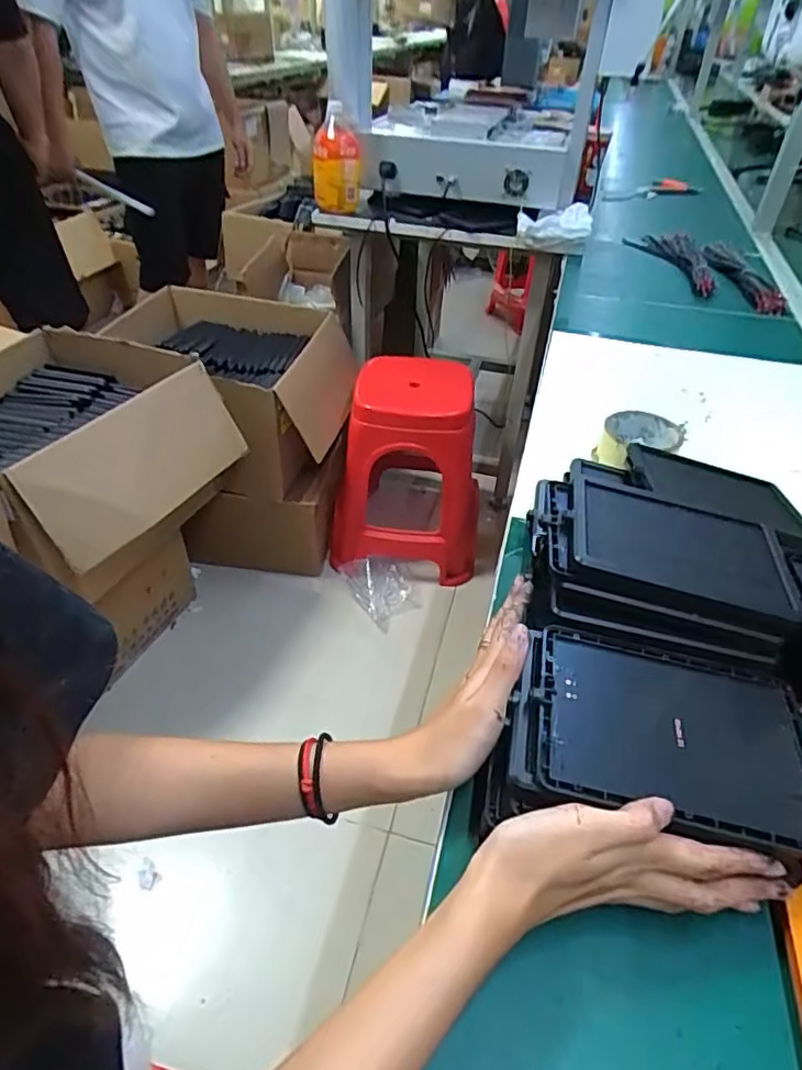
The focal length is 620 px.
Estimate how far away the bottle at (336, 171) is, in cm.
137.1
